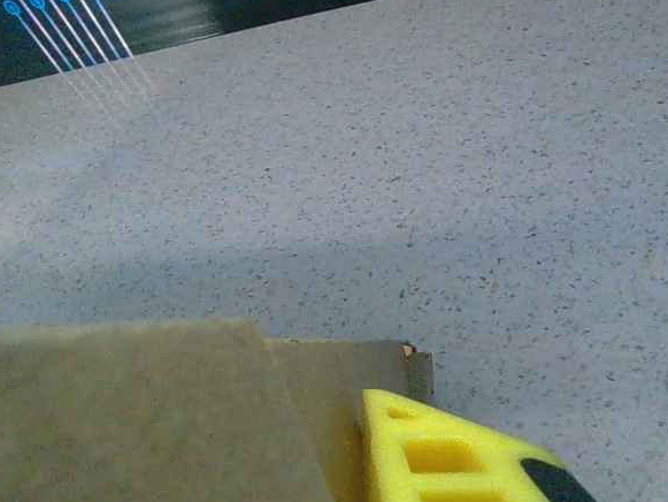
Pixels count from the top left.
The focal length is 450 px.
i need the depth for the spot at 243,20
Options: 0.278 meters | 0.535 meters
0.535 meters
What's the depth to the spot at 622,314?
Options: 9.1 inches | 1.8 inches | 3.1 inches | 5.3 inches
9.1 inches
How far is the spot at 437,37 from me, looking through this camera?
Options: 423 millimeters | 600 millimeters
423 millimeters
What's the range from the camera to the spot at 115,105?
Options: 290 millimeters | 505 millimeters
505 millimeters
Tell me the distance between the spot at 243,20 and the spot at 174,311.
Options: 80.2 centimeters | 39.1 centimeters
39.1 centimeters
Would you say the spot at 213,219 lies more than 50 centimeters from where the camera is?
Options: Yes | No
No
